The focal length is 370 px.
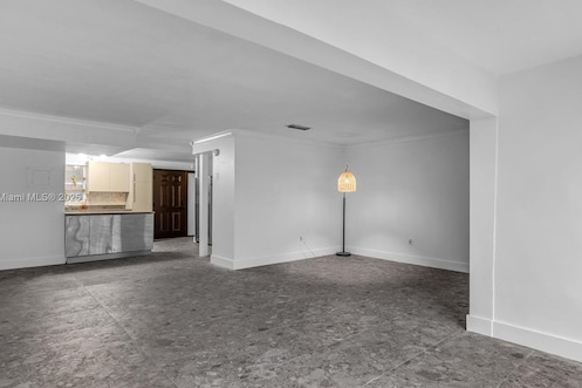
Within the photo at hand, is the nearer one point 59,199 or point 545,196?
point 545,196

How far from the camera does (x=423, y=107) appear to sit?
4.54 meters

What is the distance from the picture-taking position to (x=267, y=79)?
141 inches

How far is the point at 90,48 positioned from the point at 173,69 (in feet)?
2.19

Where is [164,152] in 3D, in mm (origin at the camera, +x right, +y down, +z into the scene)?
(-3021, -980, 8949)

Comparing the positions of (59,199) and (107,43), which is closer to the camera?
(107,43)

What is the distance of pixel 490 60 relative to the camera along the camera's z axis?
2917mm

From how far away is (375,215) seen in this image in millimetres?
7539

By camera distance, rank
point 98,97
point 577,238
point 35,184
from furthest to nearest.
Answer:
point 35,184 → point 98,97 → point 577,238

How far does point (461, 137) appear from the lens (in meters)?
6.13

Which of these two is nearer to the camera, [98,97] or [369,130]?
[98,97]

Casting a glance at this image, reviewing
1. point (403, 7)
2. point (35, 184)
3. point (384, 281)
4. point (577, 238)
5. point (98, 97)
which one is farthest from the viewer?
point (35, 184)

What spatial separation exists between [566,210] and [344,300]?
8.24 ft

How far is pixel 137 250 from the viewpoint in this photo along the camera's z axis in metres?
7.90

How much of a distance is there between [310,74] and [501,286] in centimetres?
259

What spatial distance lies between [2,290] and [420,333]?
5310mm

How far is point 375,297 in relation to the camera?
4.59 meters

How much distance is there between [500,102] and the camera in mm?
3235

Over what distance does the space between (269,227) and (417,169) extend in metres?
2.96

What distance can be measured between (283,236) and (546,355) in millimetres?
4758

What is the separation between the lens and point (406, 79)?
2295 mm

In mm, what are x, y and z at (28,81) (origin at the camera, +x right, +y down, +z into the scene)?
(-2614, -1121, 3790)

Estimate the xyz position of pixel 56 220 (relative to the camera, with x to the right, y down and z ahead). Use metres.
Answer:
(-4.32, 0.50, 6.96)
